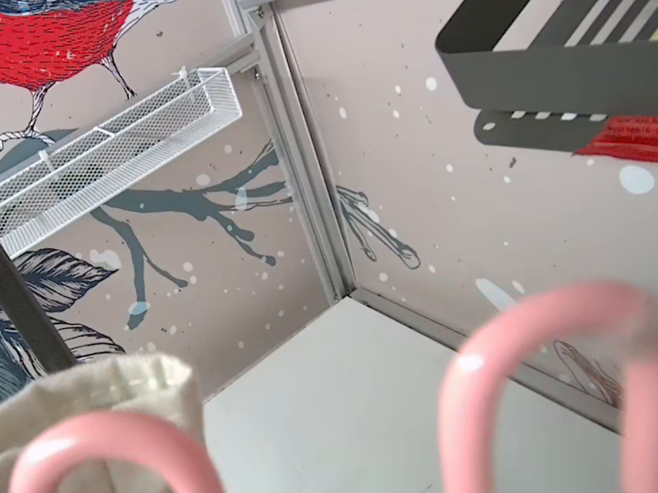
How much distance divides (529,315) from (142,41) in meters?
0.66

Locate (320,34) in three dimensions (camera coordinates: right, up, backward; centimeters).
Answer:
(-1.8, 22.6, -65.8)

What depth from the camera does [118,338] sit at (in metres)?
0.69

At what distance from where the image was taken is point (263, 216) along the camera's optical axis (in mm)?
784

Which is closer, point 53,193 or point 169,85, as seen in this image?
point 53,193

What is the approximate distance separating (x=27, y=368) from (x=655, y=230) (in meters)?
0.66

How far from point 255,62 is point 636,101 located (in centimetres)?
51.4

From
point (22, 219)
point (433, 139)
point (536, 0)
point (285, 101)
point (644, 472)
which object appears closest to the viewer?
point (644, 472)

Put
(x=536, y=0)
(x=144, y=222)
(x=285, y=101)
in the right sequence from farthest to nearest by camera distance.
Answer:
(x=285, y=101) > (x=144, y=222) > (x=536, y=0)

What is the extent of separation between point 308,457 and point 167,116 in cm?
39.1

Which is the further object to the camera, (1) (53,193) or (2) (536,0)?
(1) (53,193)

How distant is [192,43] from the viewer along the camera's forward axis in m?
0.67

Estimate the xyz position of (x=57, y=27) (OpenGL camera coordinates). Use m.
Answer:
(-0.303, 0.232, -0.568)

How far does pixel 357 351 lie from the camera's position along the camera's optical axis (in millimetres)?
716

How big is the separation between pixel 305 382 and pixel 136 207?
306 millimetres

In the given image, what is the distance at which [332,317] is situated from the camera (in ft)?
2.59

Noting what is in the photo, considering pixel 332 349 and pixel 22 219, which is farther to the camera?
pixel 332 349

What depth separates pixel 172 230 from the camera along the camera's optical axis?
2.306ft

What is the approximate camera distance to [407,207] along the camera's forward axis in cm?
70.6

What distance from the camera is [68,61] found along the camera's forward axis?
1.908 feet

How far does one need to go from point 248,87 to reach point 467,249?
12.98 inches

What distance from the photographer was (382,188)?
72.3cm

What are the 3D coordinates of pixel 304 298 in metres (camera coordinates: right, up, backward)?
(-0.044, -0.077, -0.863)
